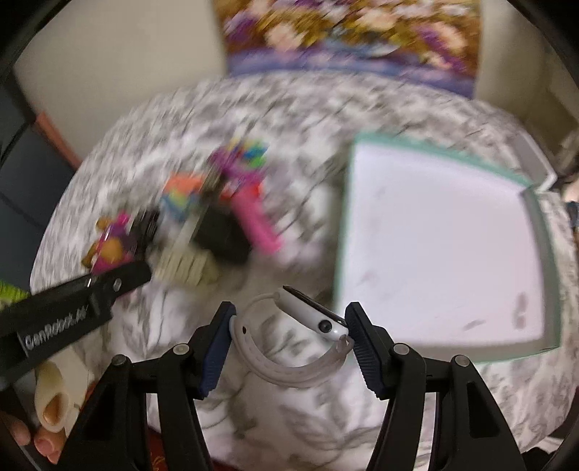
How far from the camera would you say the spot at pixel (x=456, y=214) is?
=> 18.9 centimetres
Camera distance of the spot at pixel (x=164, y=265)?
=> 17.0 centimetres
How far off is the spot at pixel (x=434, y=201) from whoever took this picture?
=> 19.9 centimetres
Distance of the spot at pixel (x=456, y=214) relative to the spot at pixel (x=434, y=201)?
=> 2.9 centimetres
Which is the far one, the spot at pixel (x=159, y=83) or the spot at pixel (x=375, y=281)?
=> The spot at pixel (x=159, y=83)
Which is nearer in depth, the spot at pixel (x=253, y=394) or the spot at pixel (x=165, y=370)?
=> The spot at pixel (x=165, y=370)
Next, the distance between the spot at pixel (x=159, y=83) and the spot at pixel (x=165, y=370).
=> 79.4 centimetres
